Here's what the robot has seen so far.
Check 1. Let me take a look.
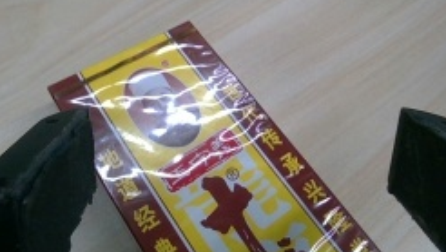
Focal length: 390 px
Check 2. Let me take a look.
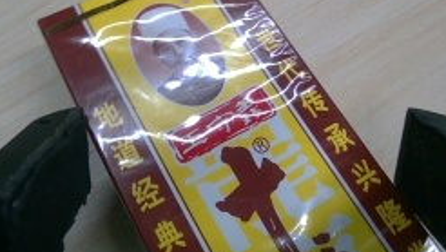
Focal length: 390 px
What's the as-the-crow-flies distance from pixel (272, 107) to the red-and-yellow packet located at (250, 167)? 1.7 centimetres
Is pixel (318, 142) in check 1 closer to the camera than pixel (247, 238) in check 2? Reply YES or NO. NO
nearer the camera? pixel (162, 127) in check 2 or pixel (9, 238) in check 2 pixel (9, 238) in check 2
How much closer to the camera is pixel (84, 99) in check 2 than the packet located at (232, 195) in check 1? 2.5 centimetres
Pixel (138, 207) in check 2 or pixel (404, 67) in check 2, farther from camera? pixel (404, 67) in check 2
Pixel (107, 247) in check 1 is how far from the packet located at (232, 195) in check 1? 4.9 centimetres
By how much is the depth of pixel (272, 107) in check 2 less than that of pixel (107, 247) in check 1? 3.4 centimetres
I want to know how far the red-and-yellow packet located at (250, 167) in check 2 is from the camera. 9.7 centimetres
